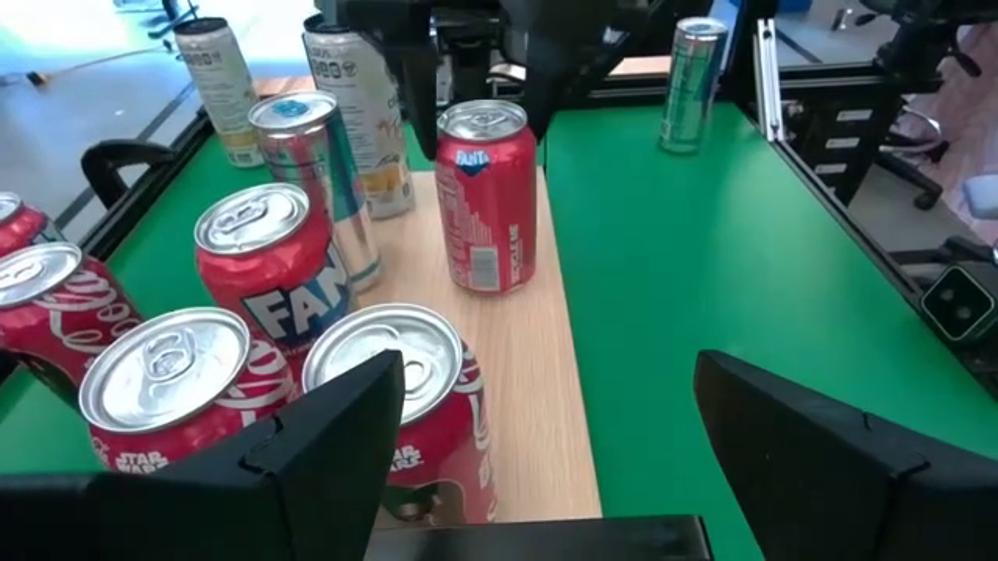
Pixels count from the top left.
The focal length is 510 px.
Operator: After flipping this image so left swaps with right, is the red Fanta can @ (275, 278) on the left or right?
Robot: Right.
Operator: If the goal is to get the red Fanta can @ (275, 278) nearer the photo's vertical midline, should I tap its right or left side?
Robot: Left.
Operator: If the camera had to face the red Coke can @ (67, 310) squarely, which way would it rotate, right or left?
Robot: Left.
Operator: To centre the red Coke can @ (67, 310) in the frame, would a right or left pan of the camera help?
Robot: Left.
